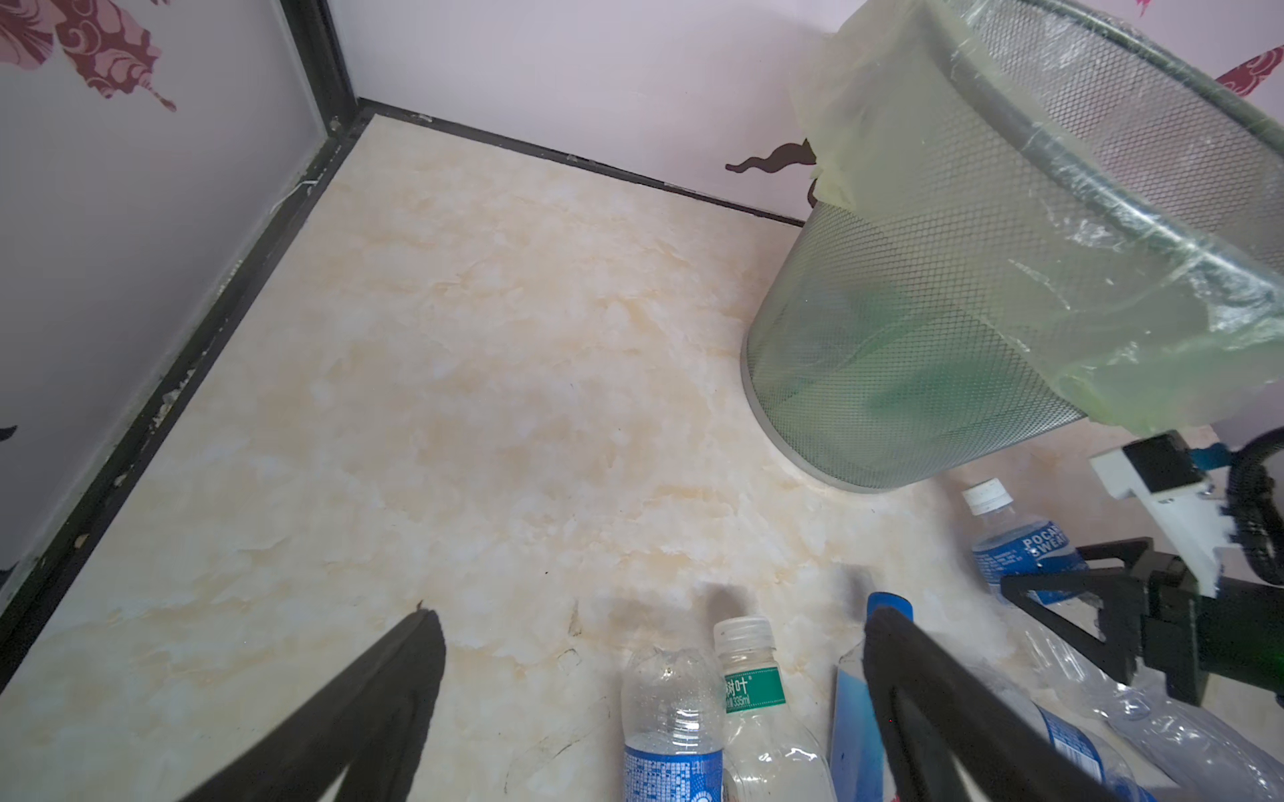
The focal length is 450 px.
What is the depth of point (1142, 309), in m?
0.18
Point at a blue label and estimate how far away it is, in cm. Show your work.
Location: (662, 778)
Opposite edges: (624, 773), (722, 773)
Size in pixels = 722 - 624 = 98 px
True size: about 5.4 cm
Distance from the camera = focal length * true size / size in pixels = 450 * 5.4 / 98 = 24.8 cm
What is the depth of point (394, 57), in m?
0.49
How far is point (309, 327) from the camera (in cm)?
36.1
